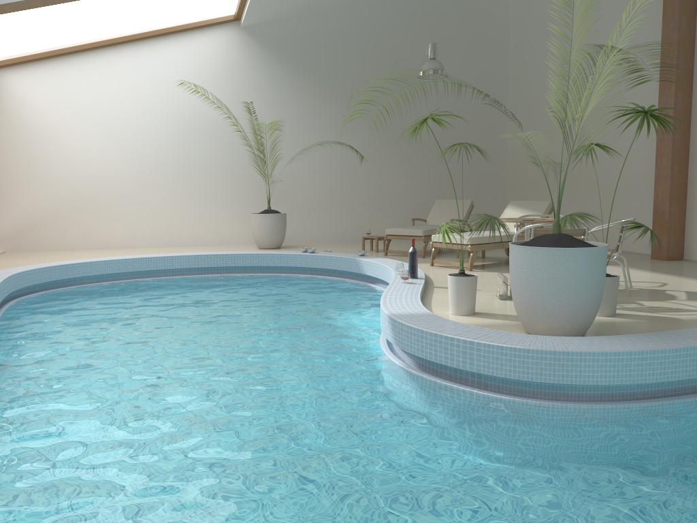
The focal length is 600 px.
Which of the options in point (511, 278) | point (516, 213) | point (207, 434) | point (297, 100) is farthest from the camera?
point (297, 100)

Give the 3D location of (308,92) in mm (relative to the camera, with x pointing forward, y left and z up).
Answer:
(11925, 787, 3328)

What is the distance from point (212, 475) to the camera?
9.05ft

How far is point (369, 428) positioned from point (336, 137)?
951cm

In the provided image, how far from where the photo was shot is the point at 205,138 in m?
11.5

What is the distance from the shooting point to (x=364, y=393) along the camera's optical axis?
152 inches

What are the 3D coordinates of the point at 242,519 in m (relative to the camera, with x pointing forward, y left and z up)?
(2.38, 0.42, -1.02)

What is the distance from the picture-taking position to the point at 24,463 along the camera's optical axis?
9.53ft

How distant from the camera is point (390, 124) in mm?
12430

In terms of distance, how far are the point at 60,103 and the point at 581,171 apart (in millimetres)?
9383

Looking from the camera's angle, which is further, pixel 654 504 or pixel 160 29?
pixel 160 29

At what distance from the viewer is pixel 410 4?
12.3 meters

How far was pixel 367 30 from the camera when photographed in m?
12.1

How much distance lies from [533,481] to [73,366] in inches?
135

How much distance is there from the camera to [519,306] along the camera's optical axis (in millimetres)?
4232

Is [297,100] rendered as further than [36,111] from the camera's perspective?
Yes

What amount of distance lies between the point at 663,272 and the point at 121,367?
20.6 feet

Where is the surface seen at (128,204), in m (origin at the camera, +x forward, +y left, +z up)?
(11.27, 4.11, 1.06)

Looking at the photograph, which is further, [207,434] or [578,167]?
[578,167]

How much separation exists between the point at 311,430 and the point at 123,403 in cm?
127

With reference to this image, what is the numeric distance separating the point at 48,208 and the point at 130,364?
761cm

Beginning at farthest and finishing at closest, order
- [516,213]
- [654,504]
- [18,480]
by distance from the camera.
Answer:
[516,213]
[18,480]
[654,504]

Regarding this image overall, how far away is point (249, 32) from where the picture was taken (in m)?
11.5
